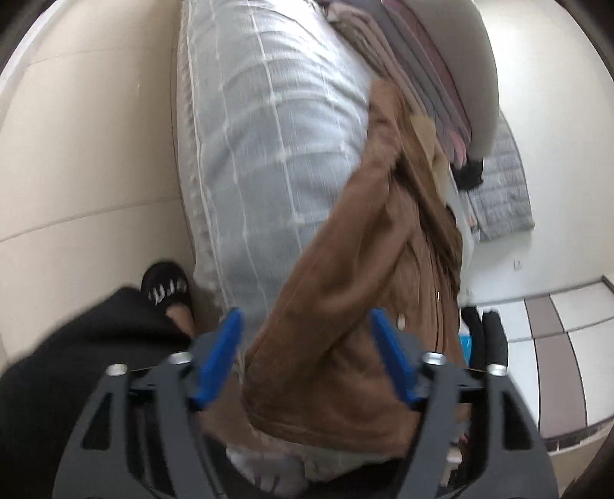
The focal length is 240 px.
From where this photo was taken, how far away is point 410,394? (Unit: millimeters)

approx. 67 millimeters

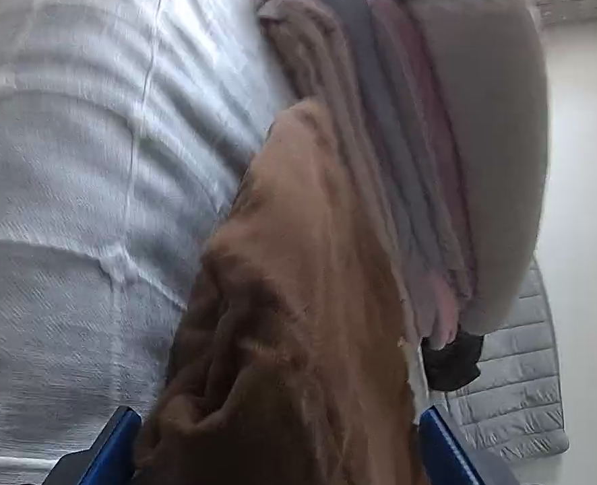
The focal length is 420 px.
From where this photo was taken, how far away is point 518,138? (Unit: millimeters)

approx. 682 millimeters

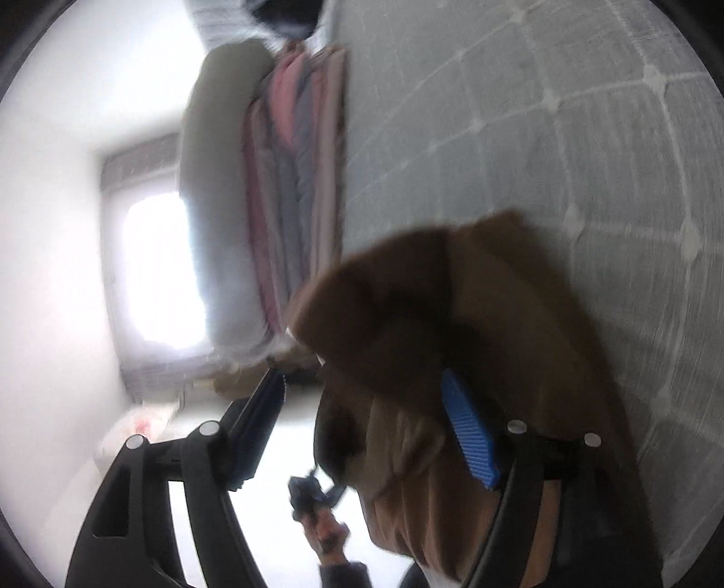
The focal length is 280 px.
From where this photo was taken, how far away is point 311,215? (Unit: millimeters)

approx. 598 millimeters

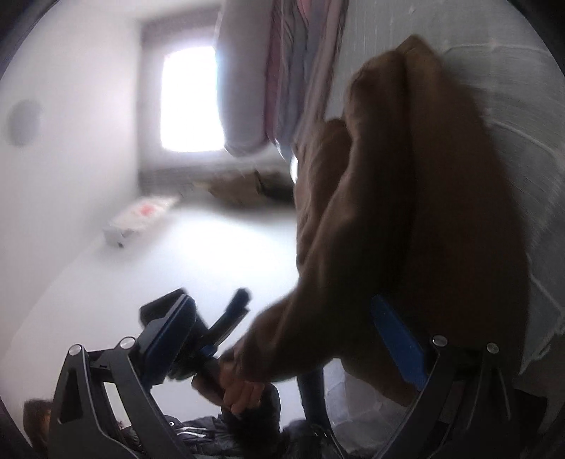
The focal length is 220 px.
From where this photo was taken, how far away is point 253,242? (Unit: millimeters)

approx. 2142 millimeters

